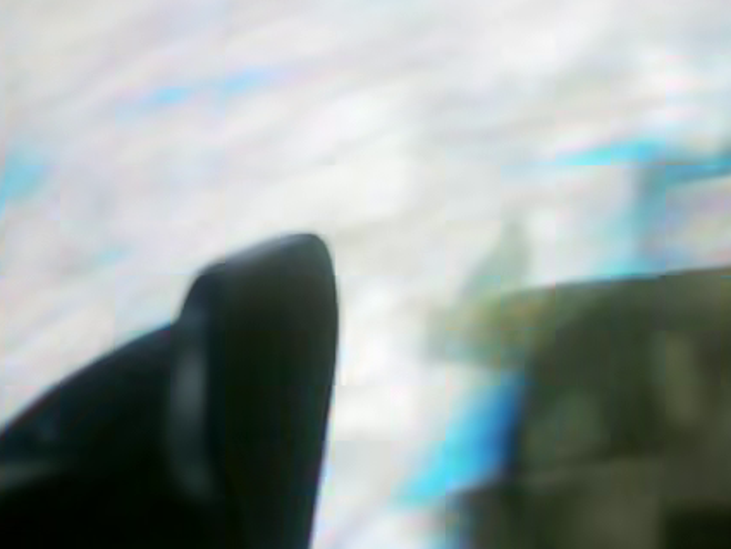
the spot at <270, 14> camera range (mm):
298
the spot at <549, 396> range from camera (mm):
229
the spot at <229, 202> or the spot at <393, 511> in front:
spot at <393, 511>
